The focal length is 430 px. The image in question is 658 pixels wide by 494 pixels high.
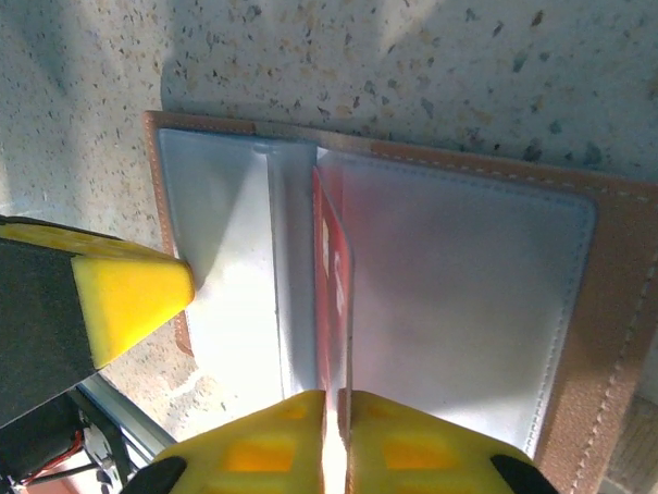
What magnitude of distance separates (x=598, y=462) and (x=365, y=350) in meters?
0.054

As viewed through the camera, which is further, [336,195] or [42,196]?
[42,196]

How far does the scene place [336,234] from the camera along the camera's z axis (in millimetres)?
94

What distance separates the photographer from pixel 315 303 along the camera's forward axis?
0.124 metres

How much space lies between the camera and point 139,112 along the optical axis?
16.5 centimetres

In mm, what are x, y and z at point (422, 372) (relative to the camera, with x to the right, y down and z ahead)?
(22, 30, 101)

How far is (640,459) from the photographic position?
0.271 feet

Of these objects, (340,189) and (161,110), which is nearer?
(340,189)

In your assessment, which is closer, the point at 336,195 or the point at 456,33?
the point at 456,33

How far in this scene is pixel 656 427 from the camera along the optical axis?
0.079 metres

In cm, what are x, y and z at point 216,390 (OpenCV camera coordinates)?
(-5.3, 6.8, 20.0)

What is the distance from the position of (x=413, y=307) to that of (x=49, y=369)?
10.6 cm

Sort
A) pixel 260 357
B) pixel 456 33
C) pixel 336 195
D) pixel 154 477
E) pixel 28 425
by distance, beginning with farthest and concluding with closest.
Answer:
pixel 28 425
pixel 260 357
pixel 336 195
pixel 456 33
pixel 154 477

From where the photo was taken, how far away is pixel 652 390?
7.9 centimetres

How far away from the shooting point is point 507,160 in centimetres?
8.0

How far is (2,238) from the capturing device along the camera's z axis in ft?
0.390

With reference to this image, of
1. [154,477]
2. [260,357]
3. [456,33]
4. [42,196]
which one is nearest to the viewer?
[154,477]

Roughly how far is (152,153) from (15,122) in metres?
0.170

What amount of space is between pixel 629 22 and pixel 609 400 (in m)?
0.063

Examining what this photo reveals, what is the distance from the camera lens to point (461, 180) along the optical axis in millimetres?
83

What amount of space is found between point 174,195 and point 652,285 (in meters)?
0.130

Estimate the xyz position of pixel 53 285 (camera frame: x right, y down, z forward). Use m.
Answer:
(-0.078, 0.011, 0.119)

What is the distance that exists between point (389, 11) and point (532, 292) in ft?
0.209
